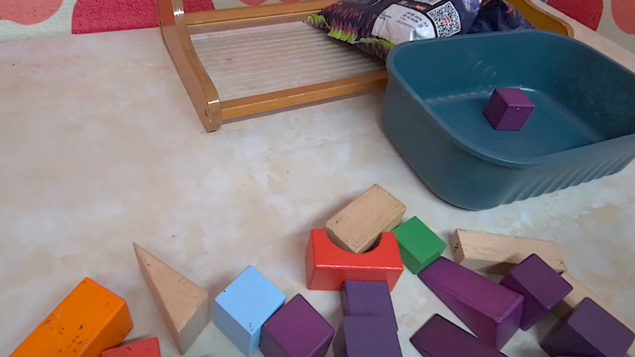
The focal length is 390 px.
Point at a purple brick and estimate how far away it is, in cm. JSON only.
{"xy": [483, 304], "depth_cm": 24.6}
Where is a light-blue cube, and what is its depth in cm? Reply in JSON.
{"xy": [249, 302], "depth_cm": 22.0}
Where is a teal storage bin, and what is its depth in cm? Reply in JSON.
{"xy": [600, 114], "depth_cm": 38.0}
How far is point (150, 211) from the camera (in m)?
0.294
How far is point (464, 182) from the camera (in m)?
0.300
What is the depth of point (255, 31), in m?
0.494
